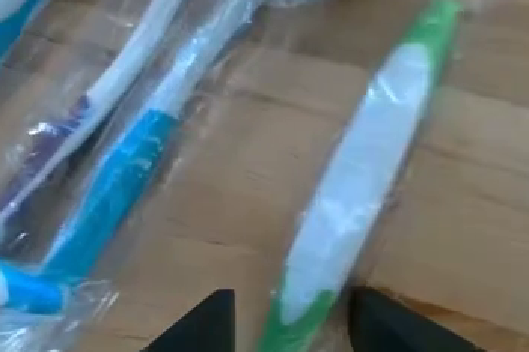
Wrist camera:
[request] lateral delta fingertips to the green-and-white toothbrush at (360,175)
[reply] 11 millimeters to the right
